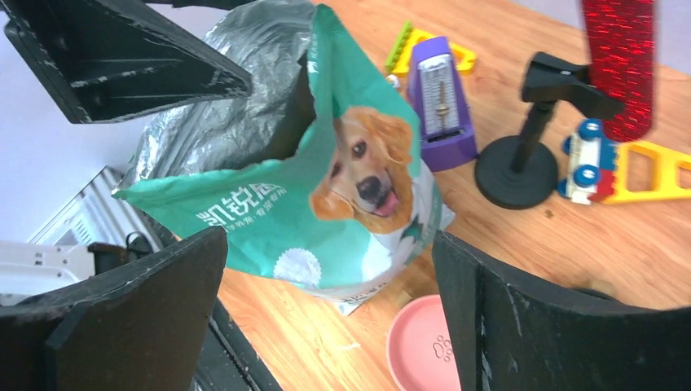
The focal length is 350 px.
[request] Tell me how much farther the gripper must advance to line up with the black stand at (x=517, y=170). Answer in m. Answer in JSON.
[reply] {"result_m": 0.247}
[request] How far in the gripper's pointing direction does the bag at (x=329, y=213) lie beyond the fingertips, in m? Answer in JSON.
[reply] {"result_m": 0.094}
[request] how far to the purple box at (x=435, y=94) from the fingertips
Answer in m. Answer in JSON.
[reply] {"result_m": 0.318}
